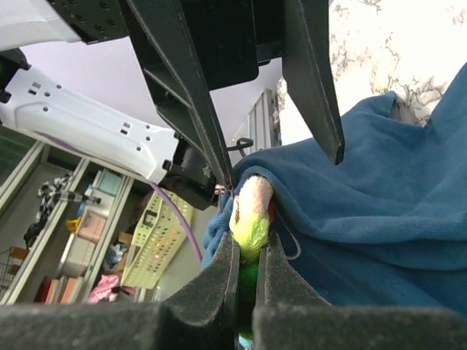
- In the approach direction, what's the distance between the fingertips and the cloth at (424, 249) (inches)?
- 0.9 inches
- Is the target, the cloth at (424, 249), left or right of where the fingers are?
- Right
